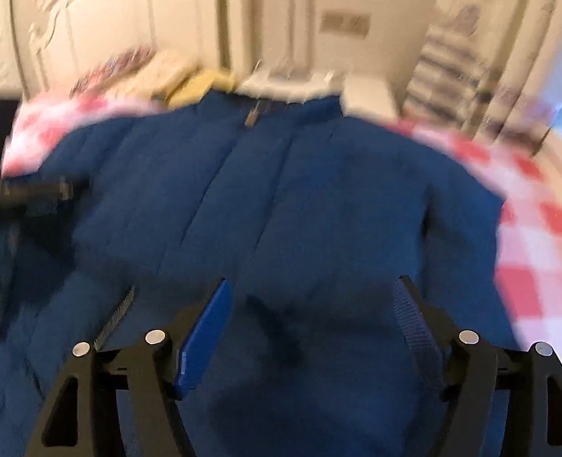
the point at (307, 18) depth from viewpoint (inches): 30.9
the point at (140, 328) depth from viewpoint (inches): 5.8
the point at (441, 23) depth from viewpoint (inches): 18.9
the point at (107, 343) depth from viewpoint (inches): 5.6
the point at (213, 7) depth from viewpoint (inches): 30.4
the point at (90, 333) depth from viewpoint (inches): 5.9
